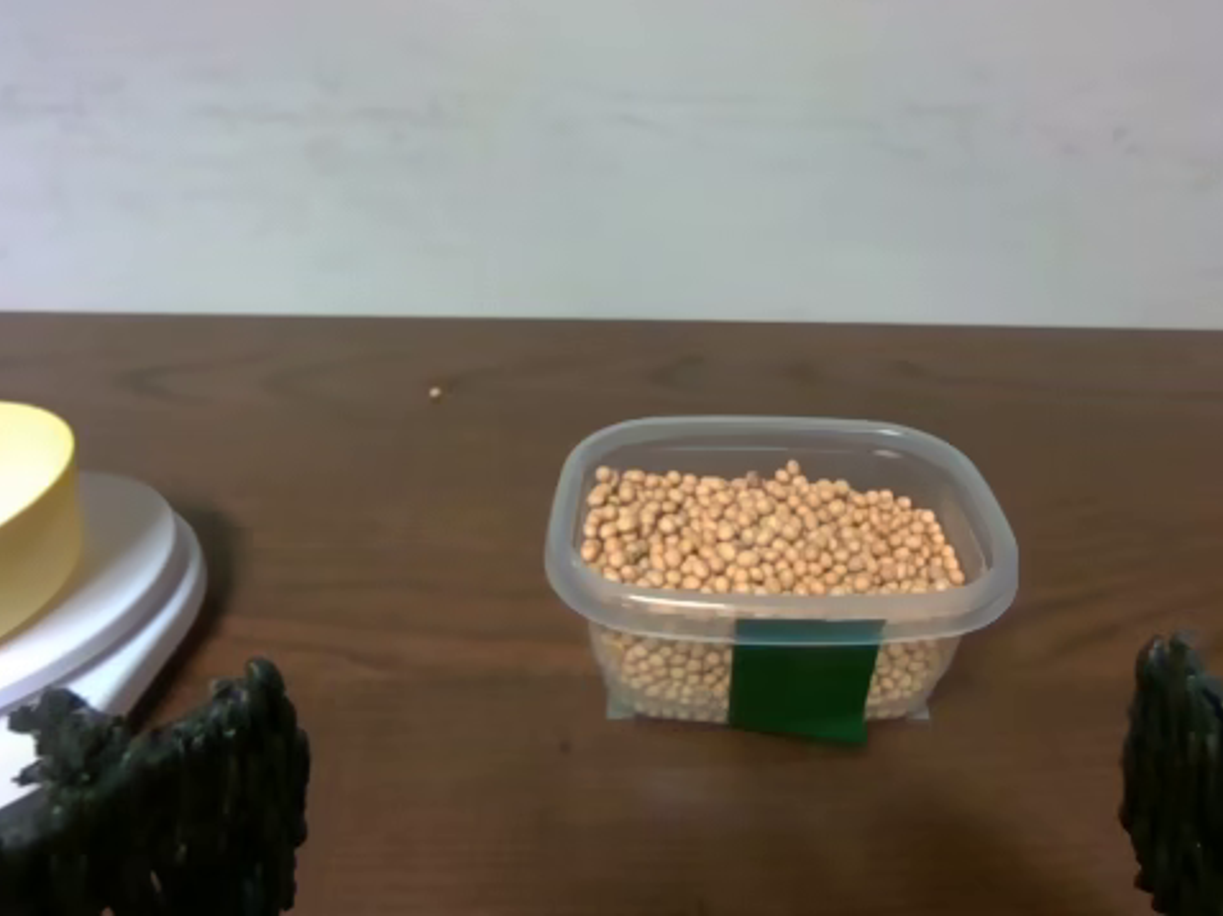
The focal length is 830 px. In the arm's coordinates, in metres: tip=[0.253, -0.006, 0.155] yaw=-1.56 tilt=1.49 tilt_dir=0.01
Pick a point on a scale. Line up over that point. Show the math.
Scale: pixel (75, 623)
Spot straight below the gripper: below the image
Gap right in the image ≈ -0.209 m
Gap up in the image ≈ 0.148 m
Image right, in the arm's axes = (cos(yaw), sin(yaw)) = (cos(-1.56), sin(-1.56)) = (0.011, -1.000)
Image up, in the arm's axes = (-sin(yaw), cos(yaw)) = (1.000, 0.011)
Move = gap right × image right + gap up × image up = -0.209 × (0.011, -1.000) + 0.148 × (1.000, 0.011) = (0.146, 0.211) m
New position = tip + move = (0.253, -0.006) + (0.146, 0.211) = (0.399, 0.205) m
Distance to move = √(0.146² + 0.211²) = 0.257 m
Lined up before the move (within 0.02 m)? 0.257 ≥ 0.02, so no
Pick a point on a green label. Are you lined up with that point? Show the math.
Green label: pixel (799, 679)
Spot straight below the gripper: below the image
Gap right in the image ≈ 0.035 m
Gap up in the image ≈ 0.135 m
Image right, in the arm's axes = (cos(yaw), sin(yaw)) = (cos(-1.56), sin(-1.56)) = (0.011, -1.000)
Image up, in the arm's axes = (-sin(yaw), cos(yaw)) = (1.000, 0.011)
Move = gap right × image right + gap up × image up = 0.035 × (0.011, -1.000) + 0.135 × (1.000, 0.011) = (0.135, -0.034) m
New position = tip + move = (0.253, -0.006) + (0.135, -0.034) = (0.388, -0.040) m
Distance to move = √(0.135² + (-0.034)²) = 0.139 m
Lined up (within 0.02 m)? 0.139 ≥ 0.02, so no
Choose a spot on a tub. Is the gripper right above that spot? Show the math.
Tub: pixel (771, 559)
Spot straight below the gripper: below the image
Gap right in the image ≈ 0.027 m
Gap up in the image ≈ 0.168 m
Image right, in the arm's axes = (cos(yaw), sin(yaw)) = (cos(-1.56), sin(-1.56)) = (0.011, -1.000)
Image up, in the arm's axes = (-sin(yaw), cos(yaw)) = (1.000, 0.011)
Move = gap right × image right + gap up × image up = 0.027 × (0.011, -1.000) + 0.168 × (1.000, 0.011) = (0.168, -0.025) m
New position = tip + move = (0.253, -0.006) + (0.168, -0.025) = (0.421, -0.031) m
Distance to move = √(0.168² + (-0.025)²) = 0.170 m
Lined up (within 0.02 m)? 0.170 ≥ 0.02, so no
